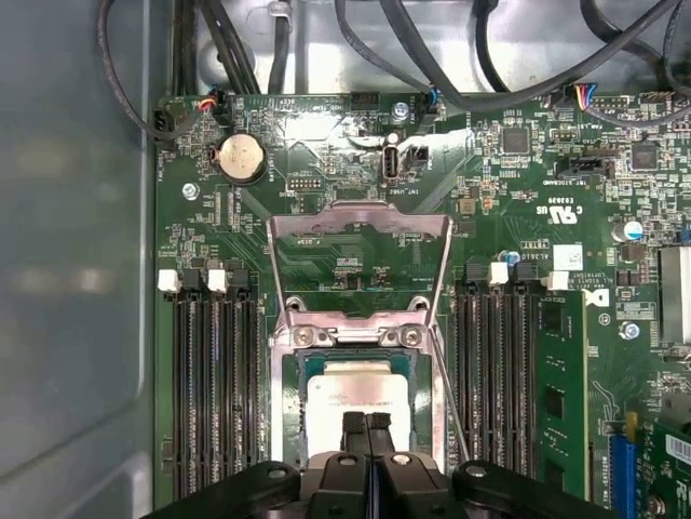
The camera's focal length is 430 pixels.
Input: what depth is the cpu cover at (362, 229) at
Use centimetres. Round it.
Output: About 19 cm.
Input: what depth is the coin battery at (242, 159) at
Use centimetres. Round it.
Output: About 19 cm.
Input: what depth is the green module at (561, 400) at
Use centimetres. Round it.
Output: About 17 cm.
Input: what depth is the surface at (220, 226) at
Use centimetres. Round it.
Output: About 19 cm.
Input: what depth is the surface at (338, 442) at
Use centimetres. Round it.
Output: About 18 cm.
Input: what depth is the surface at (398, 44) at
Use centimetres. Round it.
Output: About 21 cm.
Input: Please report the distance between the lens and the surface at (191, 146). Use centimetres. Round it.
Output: About 19 cm.
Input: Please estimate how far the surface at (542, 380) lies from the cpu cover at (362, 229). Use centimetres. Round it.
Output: About 10 cm.
